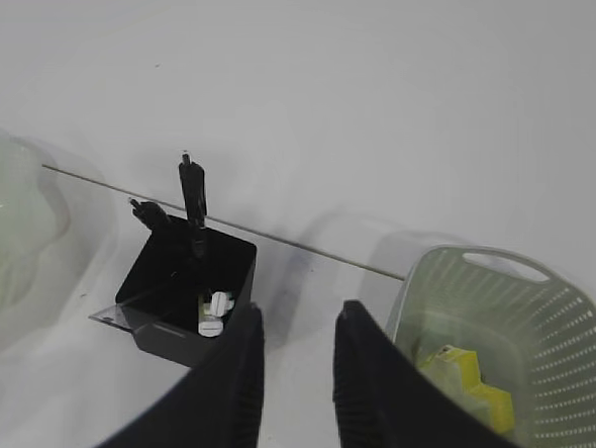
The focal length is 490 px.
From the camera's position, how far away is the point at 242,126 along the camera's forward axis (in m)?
0.542

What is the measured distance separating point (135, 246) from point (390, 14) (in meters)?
0.454

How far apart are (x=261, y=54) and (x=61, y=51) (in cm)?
22.8

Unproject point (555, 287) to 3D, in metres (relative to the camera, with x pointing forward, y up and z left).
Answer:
(0.389, -0.049, -0.200)

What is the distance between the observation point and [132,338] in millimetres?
414

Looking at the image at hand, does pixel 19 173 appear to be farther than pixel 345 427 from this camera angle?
Yes

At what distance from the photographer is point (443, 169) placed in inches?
21.22

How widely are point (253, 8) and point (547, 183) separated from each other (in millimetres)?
417

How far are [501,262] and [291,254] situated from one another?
207 mm

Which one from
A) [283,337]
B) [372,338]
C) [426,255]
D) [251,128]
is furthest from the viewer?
[251,128]

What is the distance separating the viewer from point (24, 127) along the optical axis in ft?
1.680

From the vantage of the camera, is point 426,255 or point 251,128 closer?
point 426,255

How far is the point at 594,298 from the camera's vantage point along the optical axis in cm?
47.7

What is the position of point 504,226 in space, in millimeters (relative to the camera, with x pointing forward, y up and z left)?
(509, -2, -212)

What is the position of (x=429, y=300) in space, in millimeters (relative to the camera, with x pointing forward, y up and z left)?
(440, -68, -117)

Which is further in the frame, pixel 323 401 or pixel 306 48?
pixel 306 48

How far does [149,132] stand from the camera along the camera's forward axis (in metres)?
0.525

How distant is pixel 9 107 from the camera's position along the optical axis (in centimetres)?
52.3

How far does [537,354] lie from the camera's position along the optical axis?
1.385 ft

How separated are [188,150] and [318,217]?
15.5cm

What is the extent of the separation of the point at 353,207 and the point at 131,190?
220 mm

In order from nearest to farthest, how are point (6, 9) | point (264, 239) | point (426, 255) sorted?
1. point (426, 255)
2. point (264, 239)
3. point (6, 9)

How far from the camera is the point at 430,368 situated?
0.422 metres
